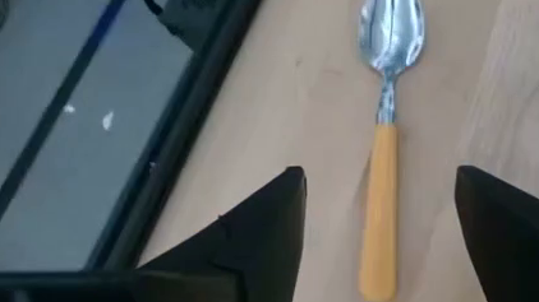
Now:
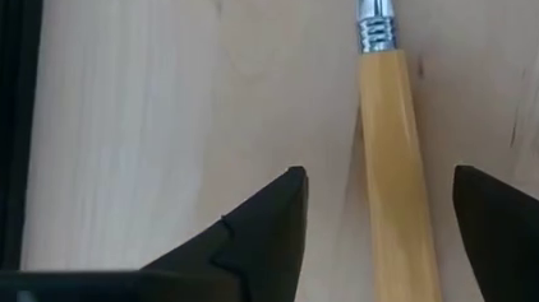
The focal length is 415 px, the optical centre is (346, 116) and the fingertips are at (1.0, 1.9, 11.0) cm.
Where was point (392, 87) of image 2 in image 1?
[388, 143]
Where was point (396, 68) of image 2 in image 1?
[390, 137]
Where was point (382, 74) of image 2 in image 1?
[385, 135]
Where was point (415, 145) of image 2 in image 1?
[395, 181]
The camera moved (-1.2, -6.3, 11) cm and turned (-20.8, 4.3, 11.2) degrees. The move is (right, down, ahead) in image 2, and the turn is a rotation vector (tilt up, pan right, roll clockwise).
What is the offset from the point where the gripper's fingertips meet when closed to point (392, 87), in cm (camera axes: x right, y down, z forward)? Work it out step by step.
In image 1: (388, 143)
Lens distortion: small
Without the rotation = (388, 143) rotated by (20.8, -4.3, -11.2) degrees = (347, -16)
Parallax in y = -16 − 87 = -103 px
Pixels from centre = -16 − 116 = -132 px
Depth = (focal length × move down − pixels from centre × move ahead) ÷ parallax = (415 × (-6.3) − (-132) × 11) ÷ (-103) = (-2614.5 − (-1452)) ÷ (-103) = -1162.5 ÷ (-103) = 11.3 cm
Right of the camera = (x − centre x) × depth ÷ focal length = (392 − 346) × 11.3 ÷ 415 = 1.3 cm
Down from the camera = (y − centre y) × depth ÷ focal length = (87 − 116) × 11.3 ÷ 415 = -0.8 cm
From the fingertips = (right, down, depth) − fingertips = (1.3, -0.8, 11.3) − (1.0, 1.9, 11.0) = (0.3, -2.7, 0.3) cm
Between the fingers? no
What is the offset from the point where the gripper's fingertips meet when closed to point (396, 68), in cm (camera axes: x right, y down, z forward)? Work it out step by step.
In image 1: (390, 137)
Lens distortion: small
Without the rotation = (390, 137) rotated by (20.8, -4.3, -11.2) degrees = (348, -23)
Parallax in y = -23 − 68 = -91 px
Pixels from centre = -23 − 116 = -139 px
Depth = (focal length × move down − pixels from centre × move ahead) ÷ parallax = (415 × (-6.3) − (-139) × 11) ÷ (-91) = (-2614.5 − (-1529)) ÷ (-91) = -1085.5 ÷ (-91) = 11.9 cm
Right of the camera = (x − centre x) × depth ÷ focal length = (396 − 346) × 11.9 ÷ 415 = 1.4 cm
Down from the camera = (y − centre y) × depth ÷ focal length = (68 − 116) × 11.9 ÷ 415 = -1.4 cm
From the fingertips = (right, down, depth) − fingertips = (1.4, -1.4, 11.9) − (1.0, 1.9, 11.0) = (0.4, -3.3, 0.9) cm
Between the fingers? no
